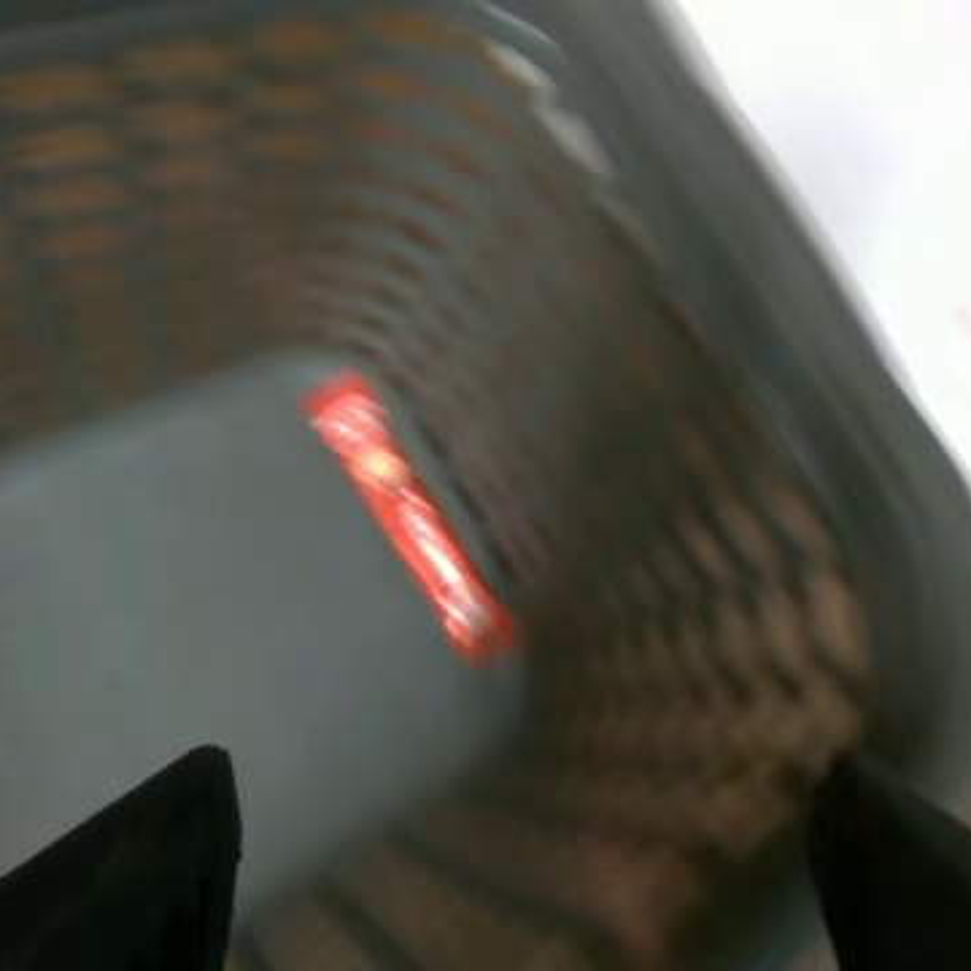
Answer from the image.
- distance camera the basket at pixel (x=17, y=211)
Report lengths in mm. A rough figure will do.
- Its depth is about 249 millimetres.
- Am I supposed to move up or down in my camera frame to point at the basket at pixel (x=17, y=211)?
- Camera frame says up.
- For alignment with the basket at pixel (x=17, y=211), would you move the gripper left or right?
- Left, that's it.
